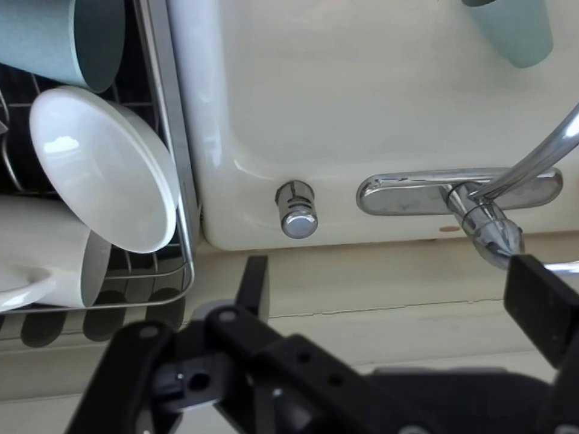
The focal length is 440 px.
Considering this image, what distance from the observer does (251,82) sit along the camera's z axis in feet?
2.051

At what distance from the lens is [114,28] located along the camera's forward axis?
0.990 feet

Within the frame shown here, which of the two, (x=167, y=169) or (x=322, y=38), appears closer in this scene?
(x=167, y=169)

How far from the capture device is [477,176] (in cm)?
51.7

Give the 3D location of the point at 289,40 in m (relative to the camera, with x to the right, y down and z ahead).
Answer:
(0.000, -0.236, 0.591)

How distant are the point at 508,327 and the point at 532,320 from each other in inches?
17.27

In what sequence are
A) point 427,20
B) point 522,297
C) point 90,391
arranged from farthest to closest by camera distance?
1. point 427,20
2. point 522,297
3. point 90,391

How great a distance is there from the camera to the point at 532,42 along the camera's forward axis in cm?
56.5

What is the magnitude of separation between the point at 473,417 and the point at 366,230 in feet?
1.599

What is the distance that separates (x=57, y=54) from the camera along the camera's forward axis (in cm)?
27.3

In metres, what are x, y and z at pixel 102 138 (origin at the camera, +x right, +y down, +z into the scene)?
(-0.131, -0.055, 0.316)

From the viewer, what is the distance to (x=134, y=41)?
32.6 centimetres

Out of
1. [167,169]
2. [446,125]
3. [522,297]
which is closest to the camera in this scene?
[522,297]

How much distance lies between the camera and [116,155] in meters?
0.322

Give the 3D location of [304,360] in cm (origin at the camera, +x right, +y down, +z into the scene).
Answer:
(0.3, 2.9, 9.0)

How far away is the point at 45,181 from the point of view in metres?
0.415

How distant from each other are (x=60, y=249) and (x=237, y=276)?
21.3 cm

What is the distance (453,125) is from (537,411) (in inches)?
26.29

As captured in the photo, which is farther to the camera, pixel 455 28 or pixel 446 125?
pixel 446 125

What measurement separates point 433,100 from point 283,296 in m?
0.374

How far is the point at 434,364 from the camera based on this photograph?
0.502 metres

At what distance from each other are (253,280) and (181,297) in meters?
0.345

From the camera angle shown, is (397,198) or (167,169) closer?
(167,169)
